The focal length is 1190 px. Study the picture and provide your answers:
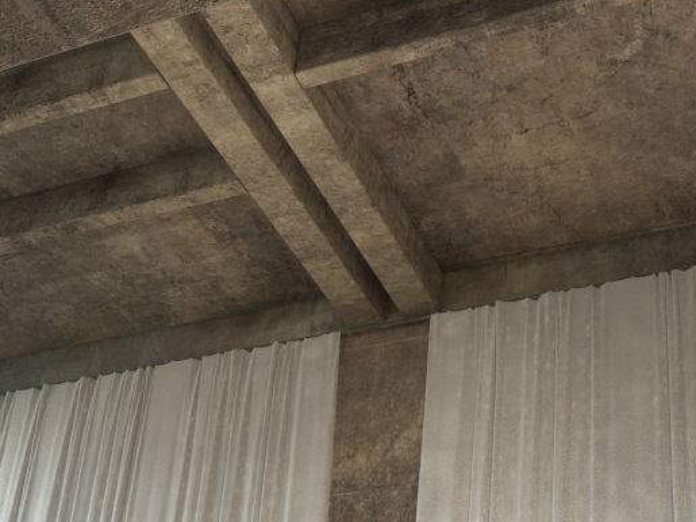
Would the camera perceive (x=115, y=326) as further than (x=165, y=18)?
Yes

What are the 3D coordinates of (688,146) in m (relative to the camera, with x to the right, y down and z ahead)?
(3.29, -1.09, 11.72)

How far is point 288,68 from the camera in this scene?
10.7 m

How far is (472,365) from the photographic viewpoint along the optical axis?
12.5 m

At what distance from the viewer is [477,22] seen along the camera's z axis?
1016 centimetres

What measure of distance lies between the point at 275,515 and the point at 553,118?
4.89m

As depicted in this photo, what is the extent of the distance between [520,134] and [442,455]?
3224 millimetres

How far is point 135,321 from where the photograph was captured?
15.0 meters

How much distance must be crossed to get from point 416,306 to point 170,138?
3.13 m

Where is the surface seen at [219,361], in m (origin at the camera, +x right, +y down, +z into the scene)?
(-1.50, 1.17, 14.01)

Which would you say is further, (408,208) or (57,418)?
(57,418)

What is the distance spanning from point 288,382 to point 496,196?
3089mm

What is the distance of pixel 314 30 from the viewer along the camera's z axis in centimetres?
1101

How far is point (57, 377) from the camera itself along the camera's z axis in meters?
15.3

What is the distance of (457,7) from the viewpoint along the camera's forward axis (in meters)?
10.4

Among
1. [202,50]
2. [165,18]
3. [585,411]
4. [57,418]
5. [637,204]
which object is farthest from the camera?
[57,418]

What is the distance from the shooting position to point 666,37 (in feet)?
35.2

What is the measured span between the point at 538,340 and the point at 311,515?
298cm

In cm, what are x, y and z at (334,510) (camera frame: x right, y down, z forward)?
(-15, 259, 1228)

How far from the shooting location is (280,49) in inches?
419

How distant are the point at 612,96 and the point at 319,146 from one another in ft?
9.00

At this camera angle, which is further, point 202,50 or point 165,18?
point 202,50

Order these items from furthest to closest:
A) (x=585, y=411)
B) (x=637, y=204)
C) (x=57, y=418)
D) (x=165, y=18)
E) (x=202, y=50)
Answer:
(x=57, y=418)
(x=637, y=204)
(x=585, y=411)
(x=202, y=50)
(x=165, y=18)
